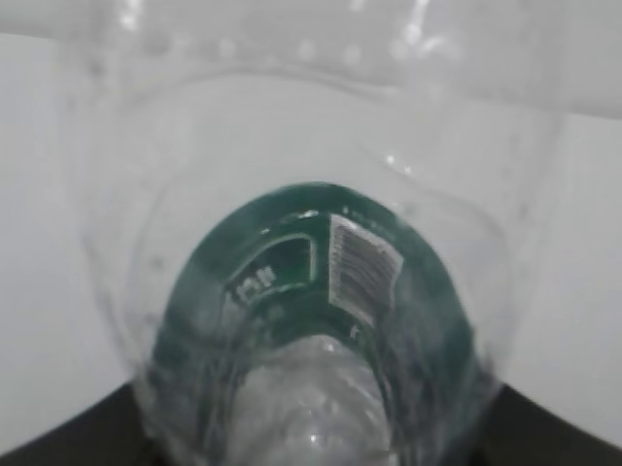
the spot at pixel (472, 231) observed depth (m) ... 0.22
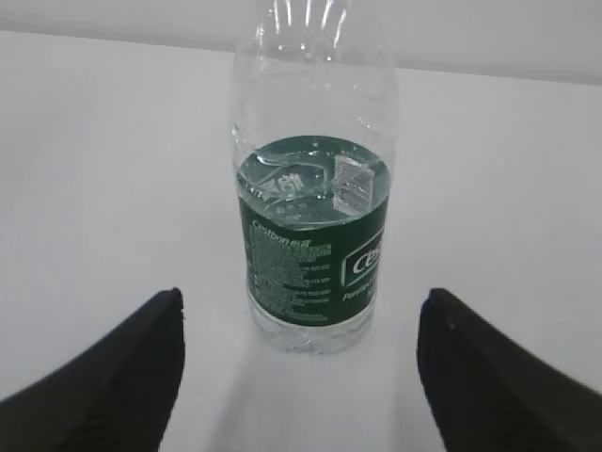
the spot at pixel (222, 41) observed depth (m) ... 0.48
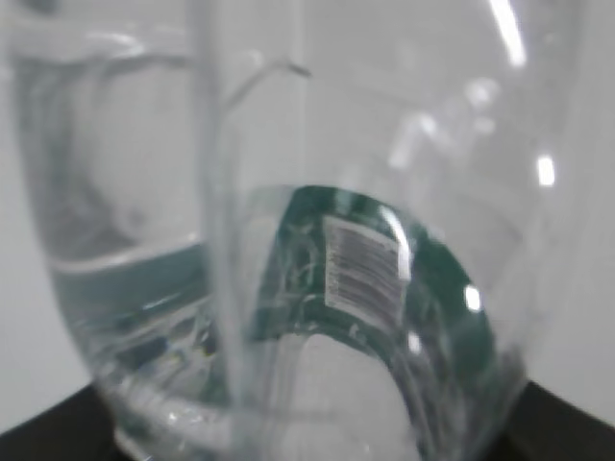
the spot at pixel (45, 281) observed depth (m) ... 0.32
